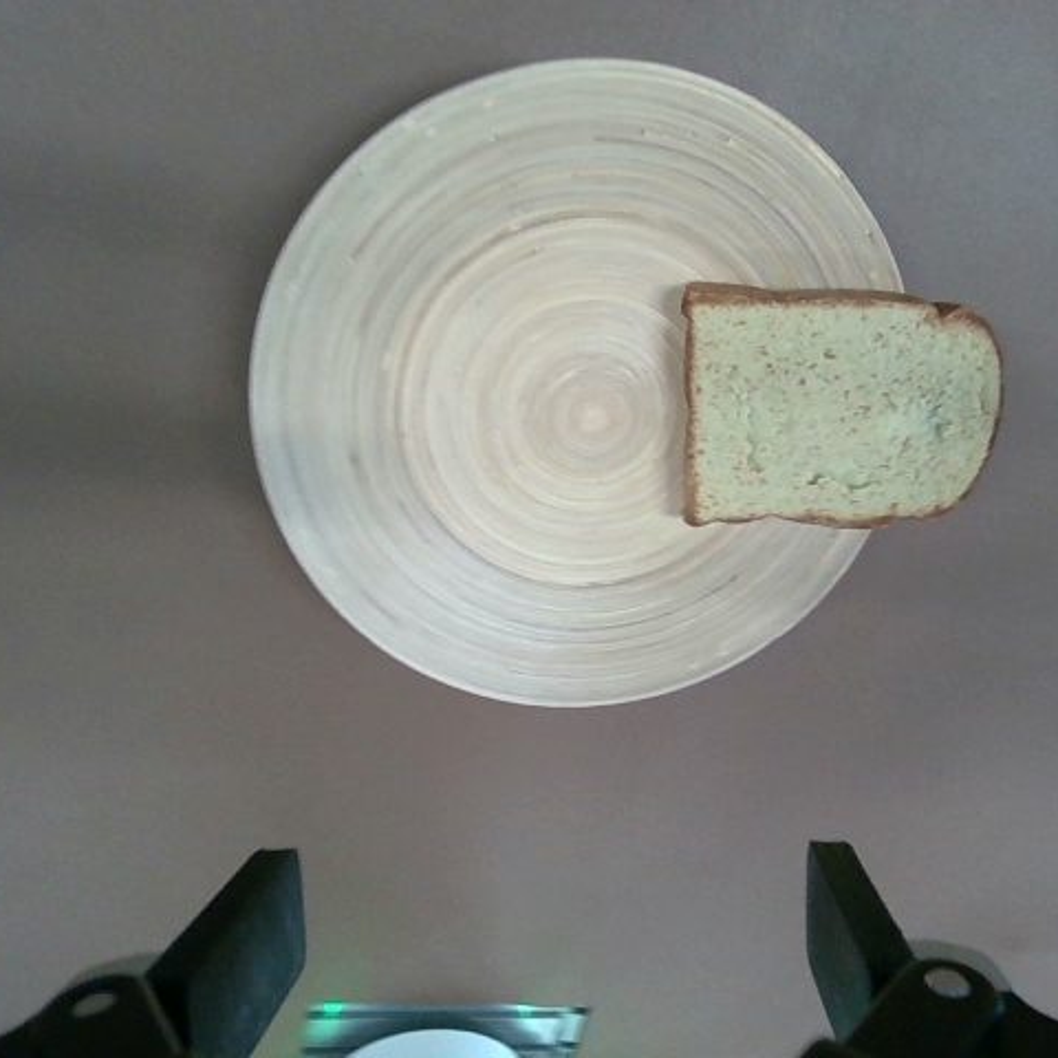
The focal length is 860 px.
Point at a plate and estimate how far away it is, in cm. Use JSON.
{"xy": [565, 397], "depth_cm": 40.9}
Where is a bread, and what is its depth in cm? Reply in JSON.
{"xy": [836, 408], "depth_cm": 38.9}
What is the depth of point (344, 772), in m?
0.488
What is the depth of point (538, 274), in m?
0.379
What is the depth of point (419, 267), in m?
0.361
